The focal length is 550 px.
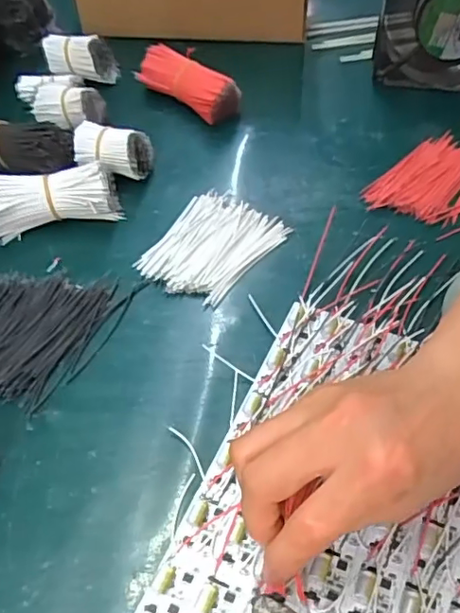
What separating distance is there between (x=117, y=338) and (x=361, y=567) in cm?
19.6

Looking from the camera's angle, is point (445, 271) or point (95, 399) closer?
point (95, 399)

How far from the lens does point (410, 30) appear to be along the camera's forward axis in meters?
0.566

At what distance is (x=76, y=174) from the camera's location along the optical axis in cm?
39.6

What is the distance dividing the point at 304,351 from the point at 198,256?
0.101 metres

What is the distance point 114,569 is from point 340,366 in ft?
0.548

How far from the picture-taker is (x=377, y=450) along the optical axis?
205 mm

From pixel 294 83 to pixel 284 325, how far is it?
0.270m

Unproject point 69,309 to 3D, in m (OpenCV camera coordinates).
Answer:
(-0.100, 0.004, 0.360)

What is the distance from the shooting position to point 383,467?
0.663ft

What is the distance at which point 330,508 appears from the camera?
0.212 m

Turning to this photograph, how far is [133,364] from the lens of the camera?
1.119 feet

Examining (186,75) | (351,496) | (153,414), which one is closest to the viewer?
(351,496)

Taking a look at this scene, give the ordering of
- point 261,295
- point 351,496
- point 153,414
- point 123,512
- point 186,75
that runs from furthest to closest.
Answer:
point 186,75 → point 261,295 → point 153,414 → point 123,512 → point 351,496

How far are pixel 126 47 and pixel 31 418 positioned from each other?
0.397 m

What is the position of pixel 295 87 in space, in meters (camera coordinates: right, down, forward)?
(0.061, -0.193, 0.513)

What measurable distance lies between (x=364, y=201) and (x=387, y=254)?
0.058 meters

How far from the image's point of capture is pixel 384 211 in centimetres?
41.5

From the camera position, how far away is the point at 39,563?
26.7 cm

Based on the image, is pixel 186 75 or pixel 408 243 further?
pixel 186 75

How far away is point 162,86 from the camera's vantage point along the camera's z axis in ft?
1.623

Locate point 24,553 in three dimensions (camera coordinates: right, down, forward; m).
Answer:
(-0.101, 0.123, 0.270)

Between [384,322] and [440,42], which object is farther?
[440,42]
